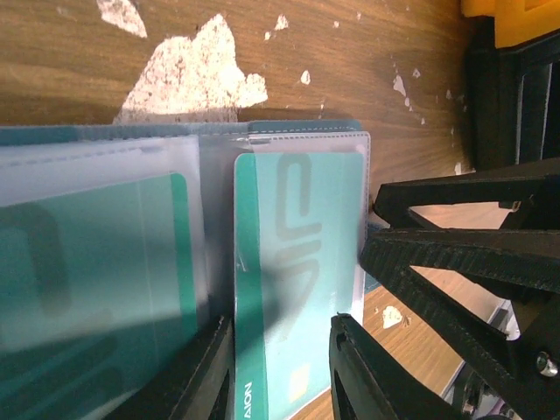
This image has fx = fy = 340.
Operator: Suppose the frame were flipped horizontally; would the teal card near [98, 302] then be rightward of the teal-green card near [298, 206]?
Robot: yes
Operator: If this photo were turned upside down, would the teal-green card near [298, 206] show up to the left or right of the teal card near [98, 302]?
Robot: left
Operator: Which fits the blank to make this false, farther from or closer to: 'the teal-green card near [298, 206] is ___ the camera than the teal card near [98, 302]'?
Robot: closer to
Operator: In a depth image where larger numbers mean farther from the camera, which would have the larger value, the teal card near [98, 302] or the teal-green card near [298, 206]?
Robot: the teal-green card
